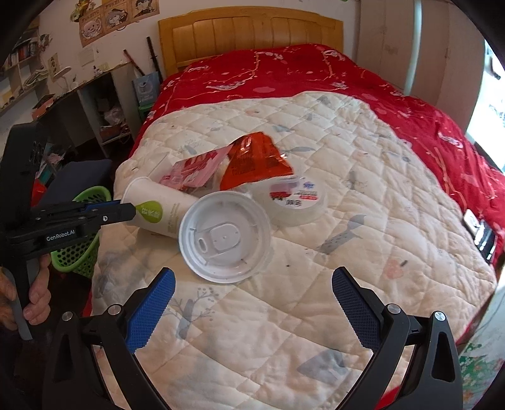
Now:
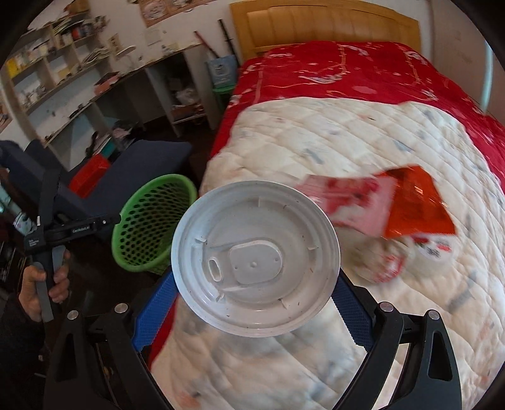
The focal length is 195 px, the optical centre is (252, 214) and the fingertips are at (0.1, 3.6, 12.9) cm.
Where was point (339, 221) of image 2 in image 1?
[183, 185]
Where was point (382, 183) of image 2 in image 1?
[220, 151]
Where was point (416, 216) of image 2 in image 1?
[247, 169]
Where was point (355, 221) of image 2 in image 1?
[190, 181]
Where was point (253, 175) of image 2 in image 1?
[141, 171]
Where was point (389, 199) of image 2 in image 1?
[222, 160]
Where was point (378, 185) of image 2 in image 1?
[216, 154]
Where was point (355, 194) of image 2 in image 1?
[200, 164]
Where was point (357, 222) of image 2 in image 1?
[191, 182]
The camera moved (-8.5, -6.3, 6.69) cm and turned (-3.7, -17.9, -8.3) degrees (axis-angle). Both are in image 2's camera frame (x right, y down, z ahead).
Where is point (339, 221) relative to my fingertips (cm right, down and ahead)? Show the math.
In image 1: (183, 185)
Lens distortion: too large to triangulate
Estimated depth ≈ 16.9 cm
Right of the camera ≈ 8.2 cm
Down from the camera ≈ 0.6 cm
Offset = (right, down, depth) − fingertips = (8.2, 0.6, 16.9) − (0.1, 3.6, 12.9) = (8.1, -3.0, 4.0) cm
Between the fingers? no
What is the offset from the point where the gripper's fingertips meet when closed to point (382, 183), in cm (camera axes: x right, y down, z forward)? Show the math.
In image 1: (220, 151)
Lens distortion: too large to triangulate
Estimated depth ≈ 16.4 cm
Right of the camera ≈ 13.2 cm
Down from the camera ≈ -3.2 cm
Offset = (right, down, depth) − fingertips = (13.2, -3.2, 16.4) − (0.1, 3.6, 12.9) = (13.1, -6.8, 3.5) cm
Between the fingers? no
